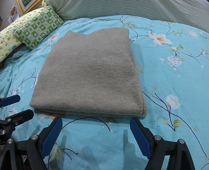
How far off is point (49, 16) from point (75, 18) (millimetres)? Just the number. 192
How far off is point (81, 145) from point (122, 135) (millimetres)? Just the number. 65
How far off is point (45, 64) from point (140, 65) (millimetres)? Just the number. 222
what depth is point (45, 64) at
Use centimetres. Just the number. 18.8
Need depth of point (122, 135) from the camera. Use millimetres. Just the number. 126
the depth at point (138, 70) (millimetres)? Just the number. 209
